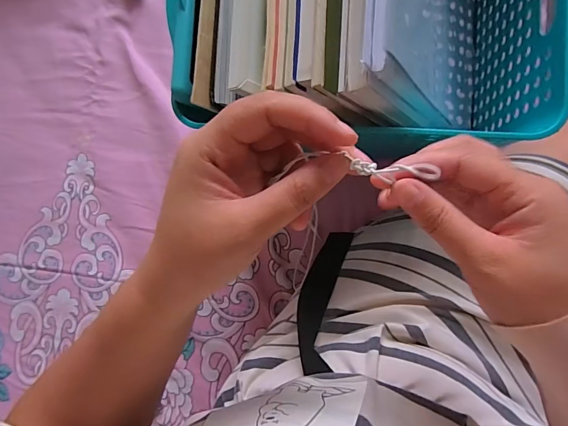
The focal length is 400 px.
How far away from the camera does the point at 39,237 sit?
1.993ft

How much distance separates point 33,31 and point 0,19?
7.1 cm

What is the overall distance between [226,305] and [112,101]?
13.96 inches

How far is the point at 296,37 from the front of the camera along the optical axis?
29.8cm

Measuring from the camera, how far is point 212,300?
1.833 feet

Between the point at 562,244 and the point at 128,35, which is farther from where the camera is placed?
the point at 128,35

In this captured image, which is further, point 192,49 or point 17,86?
point 17,86

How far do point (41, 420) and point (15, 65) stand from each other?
59.4cm

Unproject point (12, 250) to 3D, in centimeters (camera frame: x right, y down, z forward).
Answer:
(-42.2, 5.7, 61.1)

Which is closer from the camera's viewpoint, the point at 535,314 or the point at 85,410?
the point at 535,314

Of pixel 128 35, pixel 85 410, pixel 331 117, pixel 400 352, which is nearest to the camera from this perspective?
pixel 331 117

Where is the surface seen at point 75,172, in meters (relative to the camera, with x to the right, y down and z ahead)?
(-0.323, -0.063, 0.606)

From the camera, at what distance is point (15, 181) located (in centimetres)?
61.0

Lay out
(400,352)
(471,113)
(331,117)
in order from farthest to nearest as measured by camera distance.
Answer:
(471,113) > (400,352) > (331,117)

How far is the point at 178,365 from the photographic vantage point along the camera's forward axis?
0.56m

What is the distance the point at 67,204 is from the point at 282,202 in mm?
527

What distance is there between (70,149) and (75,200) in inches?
3.13

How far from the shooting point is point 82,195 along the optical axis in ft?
1.97

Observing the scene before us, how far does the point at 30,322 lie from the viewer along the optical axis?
1.952 ft

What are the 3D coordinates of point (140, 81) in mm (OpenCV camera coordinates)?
(-217, -199, 588)

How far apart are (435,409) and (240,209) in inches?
8.07

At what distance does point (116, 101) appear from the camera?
600 mm

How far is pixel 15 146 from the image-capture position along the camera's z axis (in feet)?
2.01
